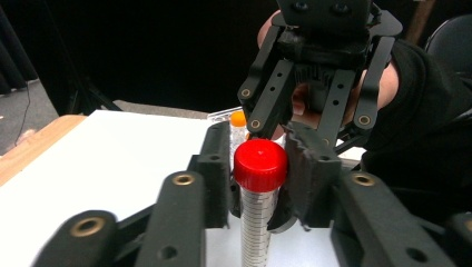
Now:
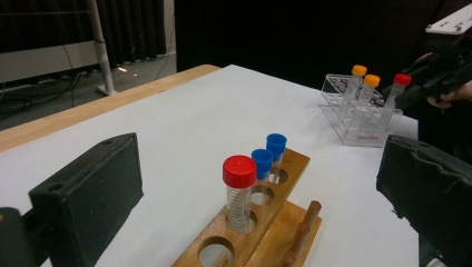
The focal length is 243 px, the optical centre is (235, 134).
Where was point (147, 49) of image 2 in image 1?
[8, 78]
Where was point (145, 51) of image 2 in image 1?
[6, 83]
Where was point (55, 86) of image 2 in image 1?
out of view
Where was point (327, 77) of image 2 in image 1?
[209, 115]
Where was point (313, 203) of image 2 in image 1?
out of view
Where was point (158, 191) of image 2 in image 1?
out of view
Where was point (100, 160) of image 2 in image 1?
on the gripper
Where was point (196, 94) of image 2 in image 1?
[35, 191]
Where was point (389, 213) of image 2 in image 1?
out of view
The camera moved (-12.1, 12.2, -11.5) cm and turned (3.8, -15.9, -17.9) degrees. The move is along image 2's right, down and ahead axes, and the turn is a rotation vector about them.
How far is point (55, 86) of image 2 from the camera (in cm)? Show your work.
Match in image 1: out of view, so can't triangulate
Depth ≈ 188.2 cm
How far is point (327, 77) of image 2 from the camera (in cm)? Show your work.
Match in image 1: (209, 115)
Lens distortion: small
Without the rotation = (209, 115) rotated by (-3.8, 15.9, 17.9) degrees = (281, 134)
Shift in y = 134 − 77 = 57 px
Pixels from centre = 134 − 134 = 0 px
Depth = (focal length × move down − pixels from centre × move ahead) ÷ shift = (243 × 12.2 − 0 × (-11.5)) ÷ 57 = (2964.6 − 0) ÷ 57 = 2964.6 ÷ 57 = 52.0 cm
